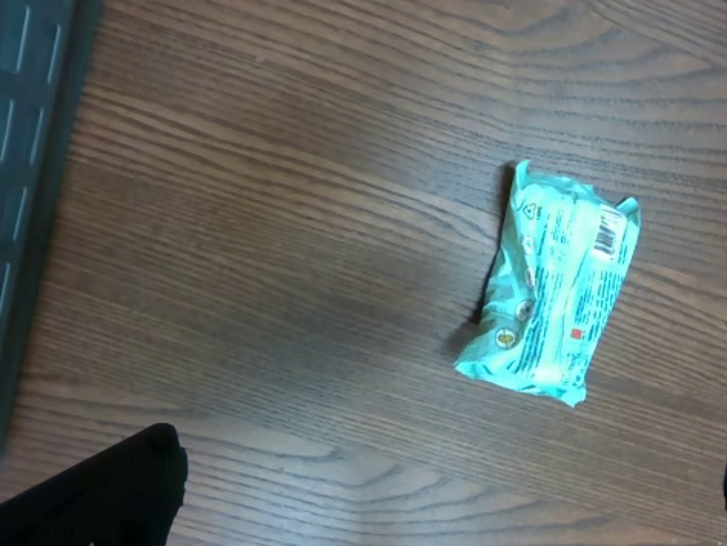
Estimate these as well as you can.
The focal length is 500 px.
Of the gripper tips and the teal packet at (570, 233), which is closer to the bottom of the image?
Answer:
The gripper tips are nearer the bottom of the image than the teal packet at (570, 233).
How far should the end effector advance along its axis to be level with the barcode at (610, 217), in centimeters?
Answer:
It's 19.0 cm.
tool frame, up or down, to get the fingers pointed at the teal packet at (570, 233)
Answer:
In the gripper's frame, the vertical direction toward the teal packet at (570, 233) is down.
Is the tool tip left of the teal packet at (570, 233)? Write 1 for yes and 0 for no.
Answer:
1
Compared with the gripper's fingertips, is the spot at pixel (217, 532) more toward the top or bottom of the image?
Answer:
The spot at pixel (217, 532) is nearer the bottom of the image than the gripper's fingertips.
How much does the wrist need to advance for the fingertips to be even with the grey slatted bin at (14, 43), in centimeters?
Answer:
Around 13.8 cm forward.
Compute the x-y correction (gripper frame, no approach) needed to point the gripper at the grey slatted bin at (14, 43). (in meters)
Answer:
The sideways and vertical offset from the gripper's axis to the grey slatted bin at (14, 43) is 0.159 m left and 0.070 m up.
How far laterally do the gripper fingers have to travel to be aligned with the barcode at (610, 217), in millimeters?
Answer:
Maybe 99 mm right.
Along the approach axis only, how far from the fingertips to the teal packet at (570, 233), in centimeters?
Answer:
18.2 cm or so.
